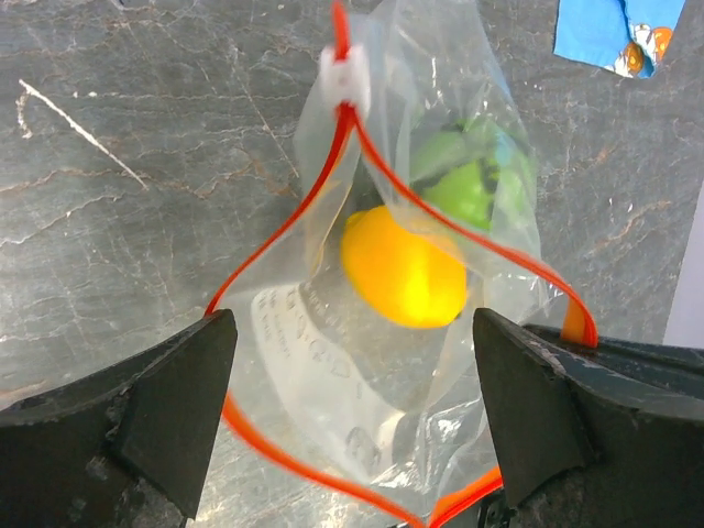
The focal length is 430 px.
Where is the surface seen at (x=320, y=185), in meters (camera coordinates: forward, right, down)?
(0.276, -0.024, -0.050)

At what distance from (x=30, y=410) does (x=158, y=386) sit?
2.5 centimetres

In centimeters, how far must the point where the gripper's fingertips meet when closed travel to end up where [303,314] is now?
15.1

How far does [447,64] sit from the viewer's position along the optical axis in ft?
1.038

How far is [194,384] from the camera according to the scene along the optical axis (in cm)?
11.2

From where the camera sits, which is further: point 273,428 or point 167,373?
point 273,428

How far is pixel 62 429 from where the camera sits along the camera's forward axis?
2.47 inches

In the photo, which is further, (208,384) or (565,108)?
(565,108)

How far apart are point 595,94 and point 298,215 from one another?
339mm

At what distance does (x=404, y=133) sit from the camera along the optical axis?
303 mm

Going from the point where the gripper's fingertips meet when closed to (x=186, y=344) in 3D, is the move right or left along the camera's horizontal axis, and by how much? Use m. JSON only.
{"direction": "left", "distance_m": 0.042}

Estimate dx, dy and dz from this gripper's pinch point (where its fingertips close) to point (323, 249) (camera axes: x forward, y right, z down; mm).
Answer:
(143, -21, -29)

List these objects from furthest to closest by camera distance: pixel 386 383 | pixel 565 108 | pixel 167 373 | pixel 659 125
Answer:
pixel 659 125, pixel 565 108, pixel 386 383, pixel 167 373

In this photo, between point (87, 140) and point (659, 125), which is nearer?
point (87, 140)

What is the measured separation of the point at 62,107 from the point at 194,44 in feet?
0.237

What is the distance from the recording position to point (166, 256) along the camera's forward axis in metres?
0.241

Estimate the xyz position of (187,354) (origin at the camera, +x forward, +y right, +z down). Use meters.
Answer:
(0.108, -0.043, 0.023)

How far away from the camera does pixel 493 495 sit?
0.469 metres

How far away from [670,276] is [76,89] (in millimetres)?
707

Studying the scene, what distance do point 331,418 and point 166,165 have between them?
21.1cm

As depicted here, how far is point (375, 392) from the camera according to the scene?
34.7 centimetres

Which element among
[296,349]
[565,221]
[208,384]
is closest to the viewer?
[208,384]

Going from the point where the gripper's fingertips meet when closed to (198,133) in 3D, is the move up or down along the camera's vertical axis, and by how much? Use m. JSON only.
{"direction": "up", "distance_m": 0.091}

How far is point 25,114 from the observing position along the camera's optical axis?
0.196 m

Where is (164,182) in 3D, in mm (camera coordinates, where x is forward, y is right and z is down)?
(232, -106, -44)

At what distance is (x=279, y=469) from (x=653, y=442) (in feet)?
0.983

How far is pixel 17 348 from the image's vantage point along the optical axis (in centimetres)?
21.2
